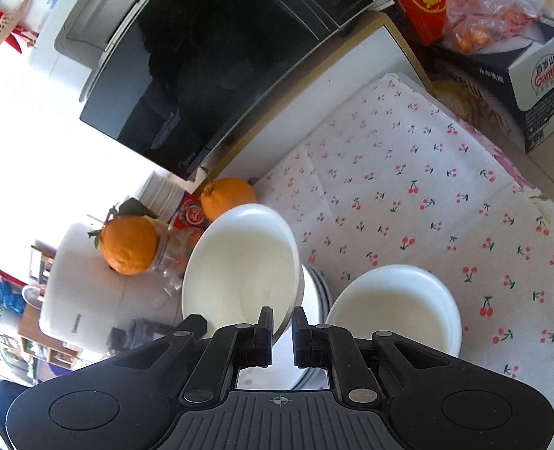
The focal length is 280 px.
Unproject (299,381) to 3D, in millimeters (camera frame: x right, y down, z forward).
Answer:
(20, 141, 226)

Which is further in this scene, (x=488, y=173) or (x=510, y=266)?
(x=488, y=173)

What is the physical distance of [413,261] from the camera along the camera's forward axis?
244mm

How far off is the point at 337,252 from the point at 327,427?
0.284 m

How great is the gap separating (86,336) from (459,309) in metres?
0.569

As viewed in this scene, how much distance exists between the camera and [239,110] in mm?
413

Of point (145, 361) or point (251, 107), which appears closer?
point (145, 361)

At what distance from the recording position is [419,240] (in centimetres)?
24.8

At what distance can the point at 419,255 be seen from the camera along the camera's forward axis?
241 millimetres

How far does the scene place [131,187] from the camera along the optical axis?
2.110ft

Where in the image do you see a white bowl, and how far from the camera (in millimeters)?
(397, 306), 224 millimeters

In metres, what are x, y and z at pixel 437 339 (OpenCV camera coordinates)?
(0.133, 0.092, 0.189)

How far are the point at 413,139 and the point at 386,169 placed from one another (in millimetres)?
54

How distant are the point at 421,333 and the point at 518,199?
0.151 meters

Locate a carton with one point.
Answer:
(536, 81)

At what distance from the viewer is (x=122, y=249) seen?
14.60 inches

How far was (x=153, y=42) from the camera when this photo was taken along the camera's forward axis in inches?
12.19

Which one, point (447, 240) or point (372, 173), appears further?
point (372, 173)

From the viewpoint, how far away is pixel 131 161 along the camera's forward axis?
1.906 feet
